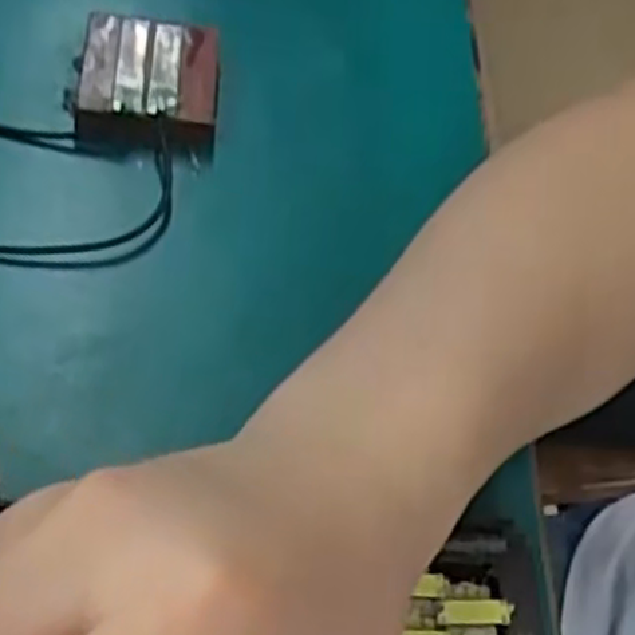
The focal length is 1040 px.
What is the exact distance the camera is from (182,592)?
0.145 metres

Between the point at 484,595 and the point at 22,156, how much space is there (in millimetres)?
210

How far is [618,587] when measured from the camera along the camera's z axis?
1.466 feet

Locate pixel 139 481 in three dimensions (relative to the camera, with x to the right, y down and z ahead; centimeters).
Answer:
(-2.9, 2.6, 16.5)

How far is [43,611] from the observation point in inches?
5.67

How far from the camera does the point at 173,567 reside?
0.490 feet

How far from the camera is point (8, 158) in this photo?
14.01 inches

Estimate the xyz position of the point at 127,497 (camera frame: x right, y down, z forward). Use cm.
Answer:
(-3.0, 2.9, 16.2)

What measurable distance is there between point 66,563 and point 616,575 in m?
0.353

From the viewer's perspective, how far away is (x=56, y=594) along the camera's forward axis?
0.146m

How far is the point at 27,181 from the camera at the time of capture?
0.351 meters

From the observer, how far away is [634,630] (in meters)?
0.432

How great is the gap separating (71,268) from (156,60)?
0.302 ft

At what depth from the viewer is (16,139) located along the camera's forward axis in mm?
362

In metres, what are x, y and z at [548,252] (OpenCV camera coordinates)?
(0.073, -0.020, 0.347)
